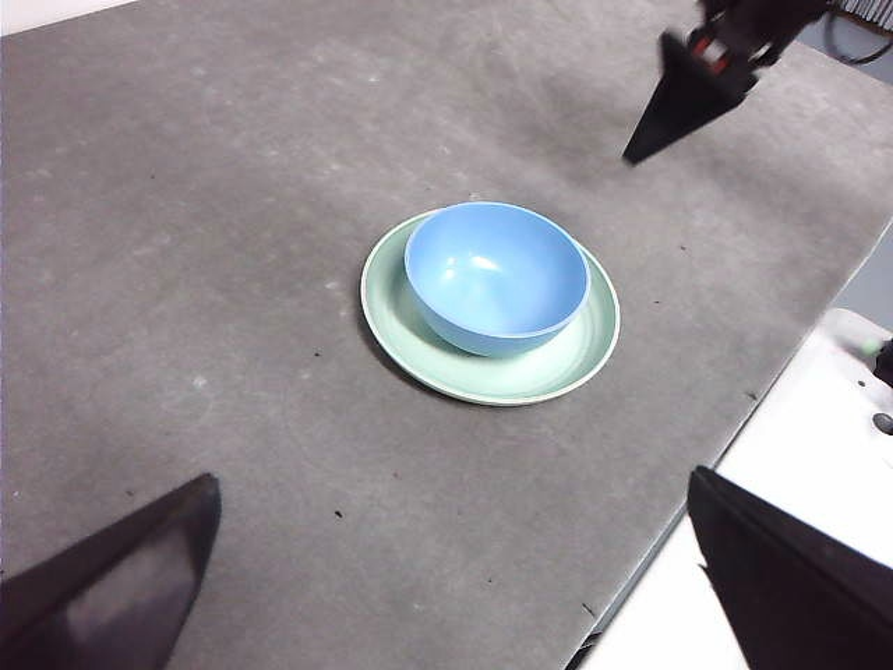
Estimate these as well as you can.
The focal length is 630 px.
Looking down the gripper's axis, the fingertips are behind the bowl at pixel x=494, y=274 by 39.8 cm.
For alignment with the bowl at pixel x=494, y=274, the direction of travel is right.
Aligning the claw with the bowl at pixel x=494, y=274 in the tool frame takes 3.0 cm to the right and 6.3 cm down.
